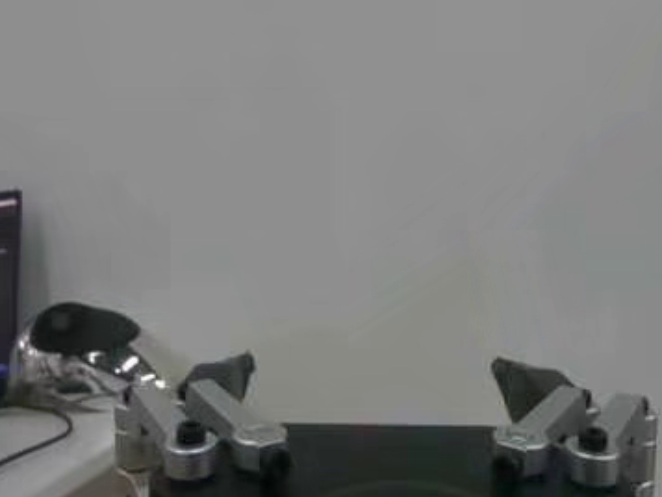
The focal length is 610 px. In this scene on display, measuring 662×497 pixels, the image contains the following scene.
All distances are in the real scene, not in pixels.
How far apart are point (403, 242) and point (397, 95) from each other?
0.163 metres

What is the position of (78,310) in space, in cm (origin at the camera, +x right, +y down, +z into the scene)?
(-28.8, 7.0, 70.9)

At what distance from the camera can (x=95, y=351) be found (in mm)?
680

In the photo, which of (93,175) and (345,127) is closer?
(345,127)

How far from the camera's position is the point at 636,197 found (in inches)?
24.02

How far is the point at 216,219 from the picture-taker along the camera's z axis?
0.729 metres

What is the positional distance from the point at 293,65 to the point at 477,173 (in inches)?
9.64

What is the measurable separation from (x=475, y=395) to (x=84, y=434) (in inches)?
15.44

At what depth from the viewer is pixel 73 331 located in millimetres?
690

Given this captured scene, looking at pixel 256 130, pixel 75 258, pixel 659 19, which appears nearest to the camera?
pixel 659 19

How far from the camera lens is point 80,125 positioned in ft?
2.539

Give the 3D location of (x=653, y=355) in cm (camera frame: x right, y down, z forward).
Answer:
(32.9, 10.8, 61.2)

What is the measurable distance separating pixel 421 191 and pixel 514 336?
7.22 inches

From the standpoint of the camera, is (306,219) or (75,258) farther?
(75,258)

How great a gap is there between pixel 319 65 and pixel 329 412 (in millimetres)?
395

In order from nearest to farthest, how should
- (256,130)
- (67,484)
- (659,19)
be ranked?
(67,484) → (659,19) → (256,130)

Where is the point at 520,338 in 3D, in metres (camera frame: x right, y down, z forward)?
(0.201, 0.095, 0.645)

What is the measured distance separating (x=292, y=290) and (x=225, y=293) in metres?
0.083

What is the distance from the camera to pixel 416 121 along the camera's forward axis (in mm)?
666

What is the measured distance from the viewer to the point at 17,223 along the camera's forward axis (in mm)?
776

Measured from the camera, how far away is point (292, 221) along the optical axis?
27.74 inches

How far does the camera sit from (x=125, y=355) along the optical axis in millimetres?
686

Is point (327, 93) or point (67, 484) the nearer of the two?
point (67, 484)
